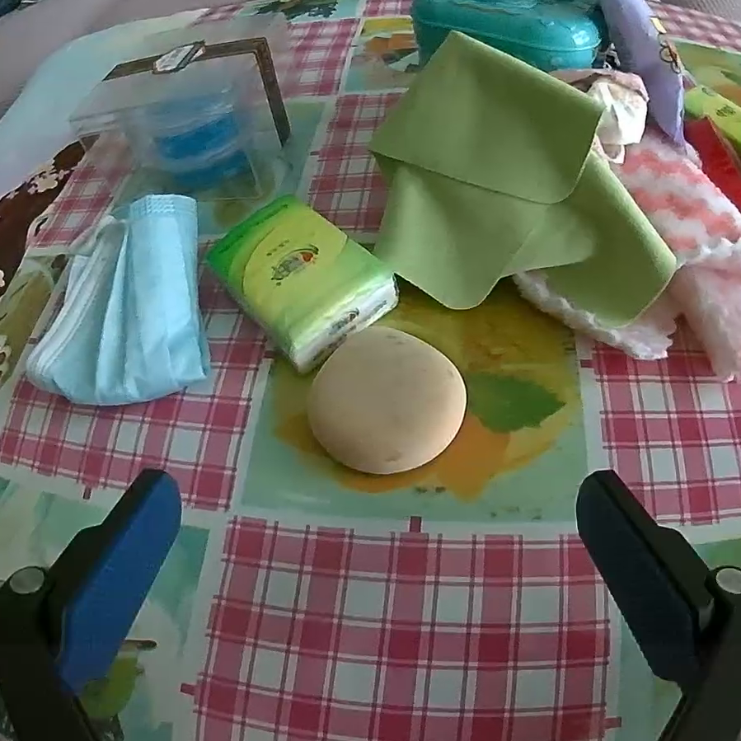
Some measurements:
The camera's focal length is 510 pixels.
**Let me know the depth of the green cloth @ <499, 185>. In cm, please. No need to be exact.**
Roughly 17 cm

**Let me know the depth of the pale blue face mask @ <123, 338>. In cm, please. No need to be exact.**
Roughly 17 cm

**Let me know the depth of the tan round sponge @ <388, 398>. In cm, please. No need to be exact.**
Roughly 16 cm

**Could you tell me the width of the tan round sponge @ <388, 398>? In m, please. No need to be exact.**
Roughly 0.05 m

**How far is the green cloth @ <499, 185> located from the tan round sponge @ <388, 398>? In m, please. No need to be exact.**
Roughly 0.08 m

